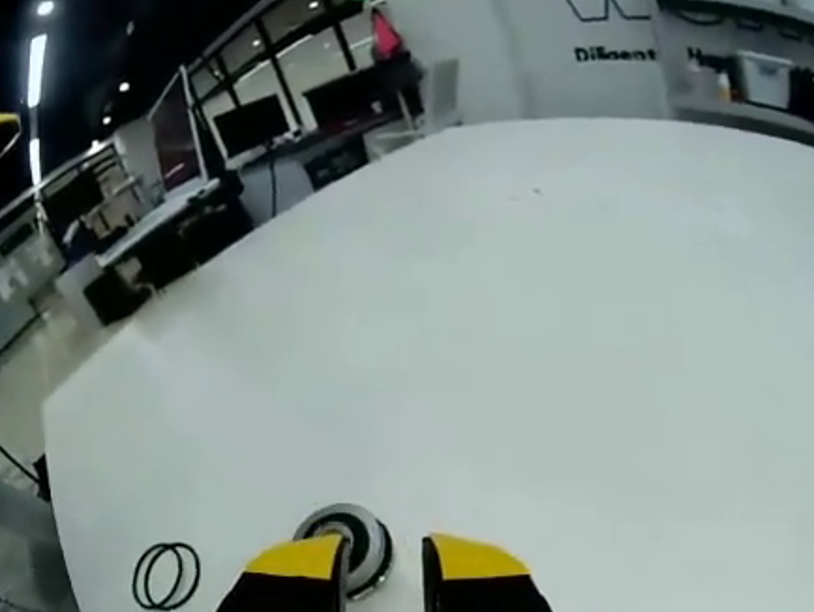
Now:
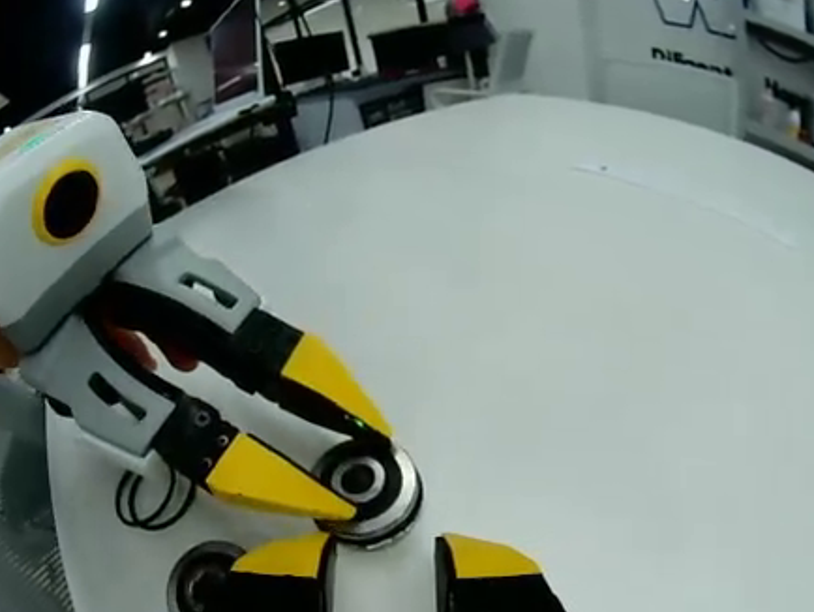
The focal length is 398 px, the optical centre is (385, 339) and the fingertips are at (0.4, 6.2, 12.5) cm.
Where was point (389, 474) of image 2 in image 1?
[360, 527]
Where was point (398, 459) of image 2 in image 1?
[362, 519]
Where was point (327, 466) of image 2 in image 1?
[308, 530]
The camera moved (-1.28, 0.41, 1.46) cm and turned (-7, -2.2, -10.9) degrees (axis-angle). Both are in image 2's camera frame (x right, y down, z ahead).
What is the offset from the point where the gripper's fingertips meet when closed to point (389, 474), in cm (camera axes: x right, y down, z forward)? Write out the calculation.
Match in image 1: (360, 527)
Lens distortion: too large to triangulate
Depth by eye ≈ 13.5 cm
Right of the camera = (x - centre x) · depth / focal length = (389 - 385) · 13.5 / 398 = 0.1 cm
Down from the camera = (y - centre y) · depth / focal length = (474 - 339) · 13.5 / 398 = 4.6 cm
Offset = (right, down, depth) - fingertips = (0.1, 4.6, 13.5) - (0.4, 6.2, 12.5) = (-0.3, -1.6, 1.0) cm
Between the fingers? maybe
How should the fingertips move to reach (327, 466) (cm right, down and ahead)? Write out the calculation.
Match in image 1: (308, 530)
Lens distortion: too large to triangulate
Depth by eye ≈ 14.1 cm
Right of the camera ≈ -2.2 cm
Down from the camera ≈ 4.7 cm
Offset = (right, down, depth) - fingertips = (-2.2, 4.7, 14.1) - (0.4, 6.2, 12.5) = (-2.6, -1.5, 1.6) cm
Between the fingers? no
